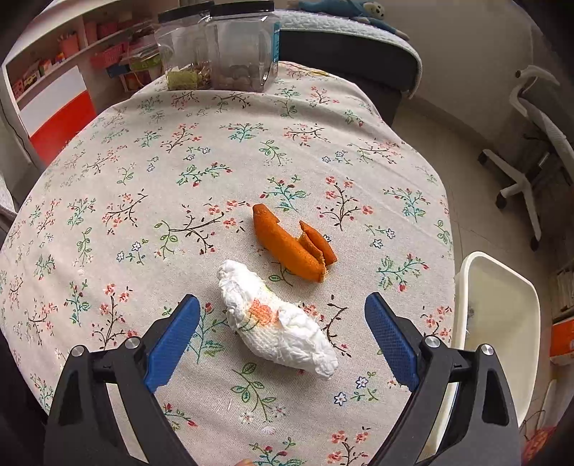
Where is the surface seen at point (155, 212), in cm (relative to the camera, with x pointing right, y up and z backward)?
(-11.3, 2.2, -17.4)

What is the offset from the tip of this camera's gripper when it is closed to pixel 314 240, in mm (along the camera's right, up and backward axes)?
(22, 33, -20)

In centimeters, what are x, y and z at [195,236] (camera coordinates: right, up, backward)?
(-6.9, 0.1, -16.5)

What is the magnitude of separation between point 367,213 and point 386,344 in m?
0.13

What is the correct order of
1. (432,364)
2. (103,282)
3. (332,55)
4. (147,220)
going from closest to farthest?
(432,364) < (103,282) < (147,220) < (332,55)

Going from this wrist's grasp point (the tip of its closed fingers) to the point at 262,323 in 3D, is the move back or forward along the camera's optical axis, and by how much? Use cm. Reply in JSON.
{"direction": "back", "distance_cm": 1.8}

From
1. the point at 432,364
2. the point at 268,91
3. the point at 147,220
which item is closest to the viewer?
the point at 432,364

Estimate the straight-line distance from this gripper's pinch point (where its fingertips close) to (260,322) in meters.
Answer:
0.02

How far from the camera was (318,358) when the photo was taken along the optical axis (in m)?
0.10

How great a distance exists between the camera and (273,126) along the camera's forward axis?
0.789ft

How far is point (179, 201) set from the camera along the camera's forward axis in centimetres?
18.0

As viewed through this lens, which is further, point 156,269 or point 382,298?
point 156,269

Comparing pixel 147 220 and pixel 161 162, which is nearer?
pixel 147 220

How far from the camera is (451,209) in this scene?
1.832 ft

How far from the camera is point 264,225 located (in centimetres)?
15.4

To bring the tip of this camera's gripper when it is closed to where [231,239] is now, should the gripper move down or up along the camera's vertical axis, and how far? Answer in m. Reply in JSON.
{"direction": "up", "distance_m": 0.033}

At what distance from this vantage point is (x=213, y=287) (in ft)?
0.48

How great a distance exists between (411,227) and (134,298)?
0.24 metres

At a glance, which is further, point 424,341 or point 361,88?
point 361,88

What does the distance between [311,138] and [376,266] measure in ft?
0.52

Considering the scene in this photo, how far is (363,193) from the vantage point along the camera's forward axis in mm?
197

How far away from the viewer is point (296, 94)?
0.28 m

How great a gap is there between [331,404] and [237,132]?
0.895 ft

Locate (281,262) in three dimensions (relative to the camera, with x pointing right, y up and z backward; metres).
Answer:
(-0.001, -0.018, -0.159)

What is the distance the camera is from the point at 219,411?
0.10 metres

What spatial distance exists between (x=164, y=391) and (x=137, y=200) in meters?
0.17

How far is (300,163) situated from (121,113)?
34.9 cm
